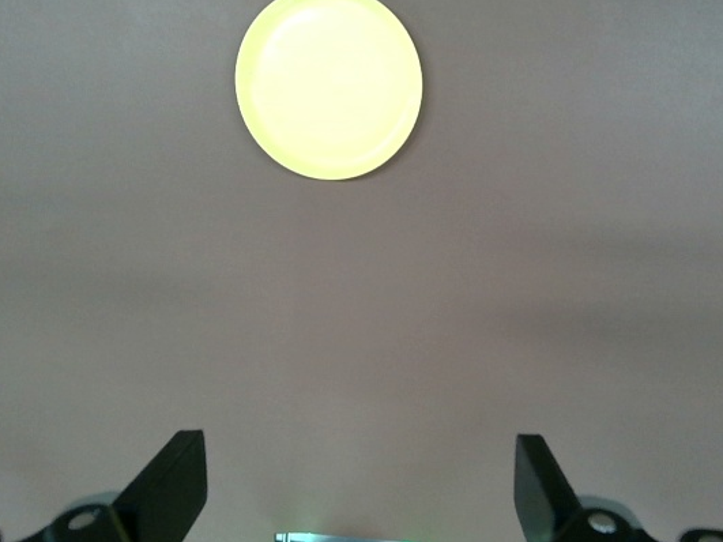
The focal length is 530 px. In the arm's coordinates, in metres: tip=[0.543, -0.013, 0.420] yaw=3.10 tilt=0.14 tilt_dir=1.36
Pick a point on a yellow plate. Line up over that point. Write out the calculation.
Yellow plate: at (327, 79)
Spot straight below the gripper: (396, 210)
Offset right in the image ≈ -0.069 m
Offset up in the image ≈ 0.136 m
Image right, in the arm's axes = (cos(yaw), sin(yaw)) = (cos(3.10), sin(3.10)) = (-0.999, 0.042)
Image up, in the arm's axes = (-sin(yaw), cos(yaw)) = (-0.042, -0.999)
Move = offset right × image right + offset up × image up = -0.069 × (-0.999, 0.042) + 0.136 × (-0.042, -0.999) = (0.063, -0.139) m
New position = tip + move = (0.543, -0.013) + (0.063, -0.139) = (0.606, -0.152) m
Length of the move = √(0.063² + (-0.139)²) = 0.153 m
Lined up to begin with (within 0.02 m)? 0.153 ≥ 0.02, so no
